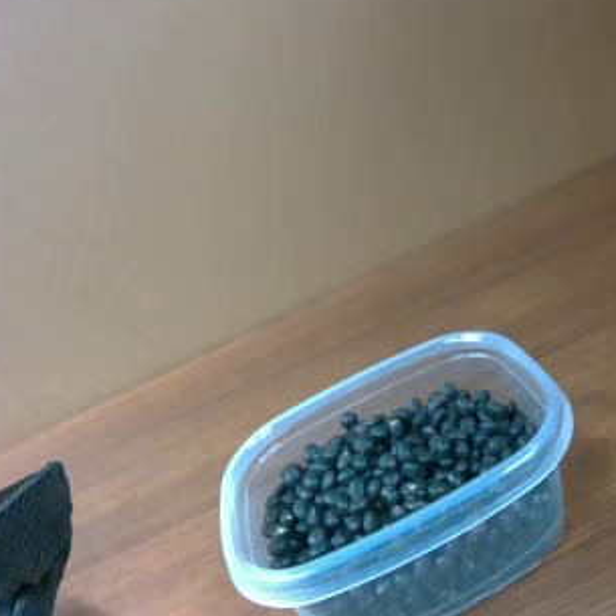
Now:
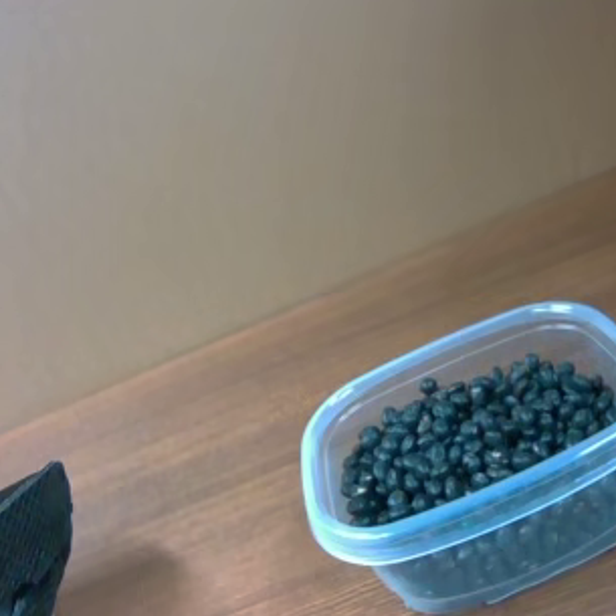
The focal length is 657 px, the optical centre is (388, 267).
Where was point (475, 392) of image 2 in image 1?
[393, 425]
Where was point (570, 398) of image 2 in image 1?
[485, 426]
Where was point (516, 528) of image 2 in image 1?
[432, 558]
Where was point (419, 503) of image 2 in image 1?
[338, 540]
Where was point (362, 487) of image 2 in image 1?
[282, 527]
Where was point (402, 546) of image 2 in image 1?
[321, 585]
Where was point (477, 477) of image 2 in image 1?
[395, 510]
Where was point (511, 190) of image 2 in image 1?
[437, 219]
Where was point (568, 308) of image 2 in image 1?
[479, 337]
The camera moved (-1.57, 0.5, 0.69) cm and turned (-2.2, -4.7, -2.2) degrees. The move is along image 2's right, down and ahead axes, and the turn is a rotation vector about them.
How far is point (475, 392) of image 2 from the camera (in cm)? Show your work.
Same point in image 1: (393, 425)
Lens distortion: small
Corrected for the turn = (393, 425) rotated by (2.2, 4.7, 2.2) degrees = (441, 400)
Disparity in x = 441 − 475 = -34 px
Pixels from centre = 441 − 388 = 53 px
Depth = (focal length × move right − pixels from centre × move ahead) / disparity = (657 × (-1.57) − 53 × 0.69) / (-34) = (-1031.49 − 36.57) / (-34) = -1068.06 / (-34) = 31.4 cm
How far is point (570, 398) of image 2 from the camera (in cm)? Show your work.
Same point in image 1: (485, 426)
Lens distortion: small
Corrected for the turn = (485, 426) rotated by (2.2, 4.7, 2.2) degrees = (534, 406)
Disparity in x = 534 − 570 = -36 px
Pixels from centre = 534 − 388 = 146 px
Depth = (focal length × move right − pixels from centre × move ahead) / disparity = (657 × (-1.57) − 146 × 0.69) / (-36) = (-1031.49 − 100.74) / (-36) = -1132.23 / (-36) = 31.5 cm
